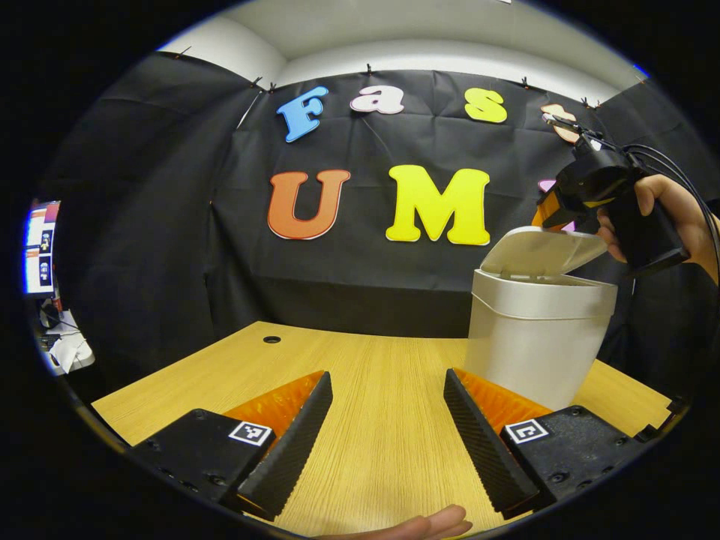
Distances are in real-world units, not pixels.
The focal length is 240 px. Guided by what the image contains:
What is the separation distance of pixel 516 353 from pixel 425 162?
0.73 meters

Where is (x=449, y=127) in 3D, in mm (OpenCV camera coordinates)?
(315, -625, 716)

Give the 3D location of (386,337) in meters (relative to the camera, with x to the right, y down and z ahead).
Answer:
(0.080, 0.238, 0.720)

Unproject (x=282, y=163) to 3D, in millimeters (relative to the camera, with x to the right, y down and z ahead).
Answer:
(-295, -441, 770)

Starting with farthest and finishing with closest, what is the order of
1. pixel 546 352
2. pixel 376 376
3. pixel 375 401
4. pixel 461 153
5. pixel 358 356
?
pixel 461 153 > pixel 358 356 > pixel 376 376 > pixel 375 401 > pixel 546 352

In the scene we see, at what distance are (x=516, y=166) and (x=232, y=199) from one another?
1.06 metres

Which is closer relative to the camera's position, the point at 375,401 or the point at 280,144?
the point at 375,401

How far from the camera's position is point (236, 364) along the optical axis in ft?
1.53

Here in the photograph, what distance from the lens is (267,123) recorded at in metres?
0.77

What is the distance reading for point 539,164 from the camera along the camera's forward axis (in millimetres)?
636

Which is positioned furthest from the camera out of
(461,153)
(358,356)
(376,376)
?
(461,153)

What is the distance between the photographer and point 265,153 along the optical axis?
0.78 meters

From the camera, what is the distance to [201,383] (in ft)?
1.16

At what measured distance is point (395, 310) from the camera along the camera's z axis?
73.5 cm

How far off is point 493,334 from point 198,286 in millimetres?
898

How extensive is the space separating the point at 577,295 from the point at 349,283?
624 millimetres

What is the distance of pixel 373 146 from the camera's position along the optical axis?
29.39 inches

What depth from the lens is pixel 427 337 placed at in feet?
2.40

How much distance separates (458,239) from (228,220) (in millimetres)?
812

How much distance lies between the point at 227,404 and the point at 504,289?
475mm

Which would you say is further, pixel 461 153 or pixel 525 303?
pixel 461 153

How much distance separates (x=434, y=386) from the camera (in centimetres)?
42.2

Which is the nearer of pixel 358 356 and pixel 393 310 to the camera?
pixel 358 356
